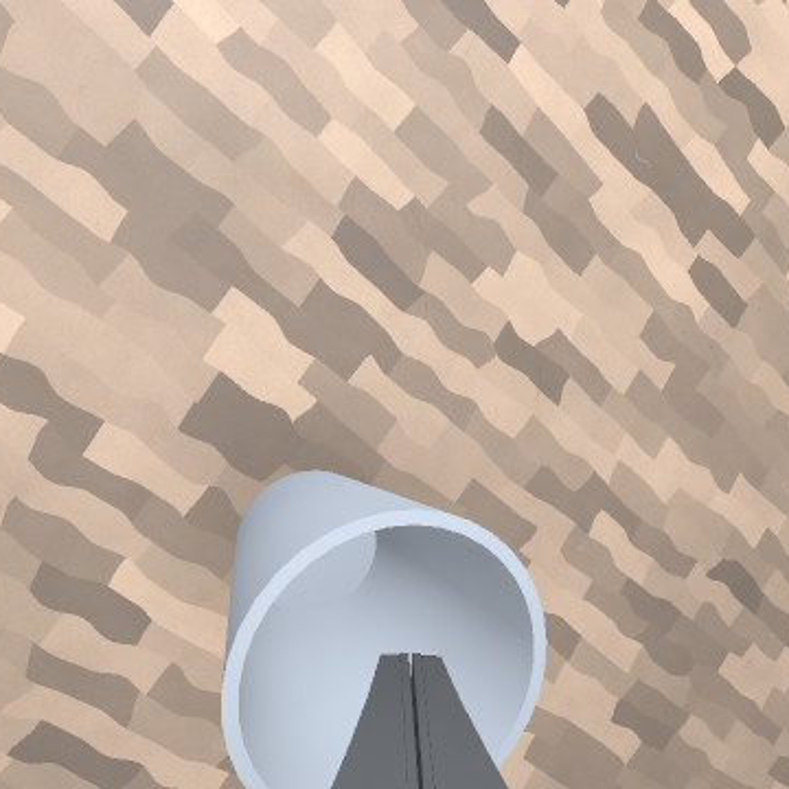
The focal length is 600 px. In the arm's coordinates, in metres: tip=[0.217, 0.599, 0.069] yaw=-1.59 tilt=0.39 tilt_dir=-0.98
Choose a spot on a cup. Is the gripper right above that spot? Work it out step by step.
Cup: pixel (362, 621)
Where the gripper would land: (333, 559)
Error right in the picture ~ 0.005 m
Error up in the picture ~ -0.015 m
Picture right, in the arm's axes = (cos(yaw), sin(yaw)) = (cos(-1.59), sin(-1.59)) = (-0.019, -1.000)
Picture up, in the arm's axes = (-sin(yaw), cos(yaw)) = (1.000, -0.019)
Move = error right * picture right + error up * picture up = 0.005 * (-0.019, -1.000) + (-0.015) * (1.000, -0.019) = (-0.015, -0.005) m
New position = tip + move = (0.217, 0.599) + (-0.015, -0.005) = (0.202, 0.594) m
Length of the move = sqrt((-0.015)**2 + (-0.005)**2) = 0.016 m
Lined up (within 0.02 m)? 0.016 < 0.02, so yes
